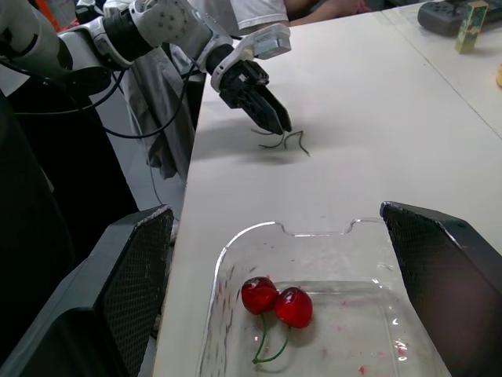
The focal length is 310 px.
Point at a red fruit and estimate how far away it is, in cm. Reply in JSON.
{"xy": [259, 290], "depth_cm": 25.7}
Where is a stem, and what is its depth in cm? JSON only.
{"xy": [256, 360], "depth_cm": 24.4}
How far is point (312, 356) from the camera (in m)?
0.240
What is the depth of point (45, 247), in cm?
27.9
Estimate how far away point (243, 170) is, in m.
0.404
